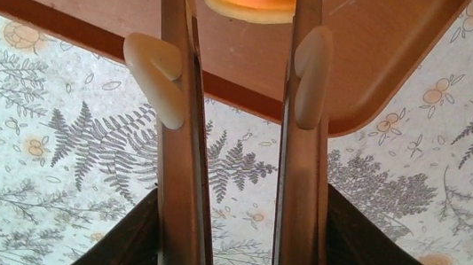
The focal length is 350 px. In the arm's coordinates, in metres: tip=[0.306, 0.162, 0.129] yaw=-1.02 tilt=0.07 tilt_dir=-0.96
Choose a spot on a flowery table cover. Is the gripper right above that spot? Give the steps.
Flowery table cover: at (40, 181)
Going straight down, the gripper lands at: (223, 52)
Error right in the picture ≈ -0.134 m
Error up in the picture ≈ -0.095 m
Picture right, in the arm's axes = (cos(yaw), sin(yaw)) = (cos(-1.02), sin(-1.02)) = (0.523, -0.852)
Picture up, in the arm's axes = (-sin(yaw), cos(yaw)) = (0.852, 0.523)
Move = error right × picture right + error up × picture up = -0.134 × (0.523, -0.852) + (-0.095) × (0.852, 0.523) = (-0.151, 0.064) m
New position = tip + move = (0.306, 0.162) + (-0.151, 0.064) = (0.155, 0.226) m
Length of the move = √((-0.151)² + 0.064²) = 0.164 m
Lined up (within 0.02 m)? 0.164 ≥ 0.02, so no
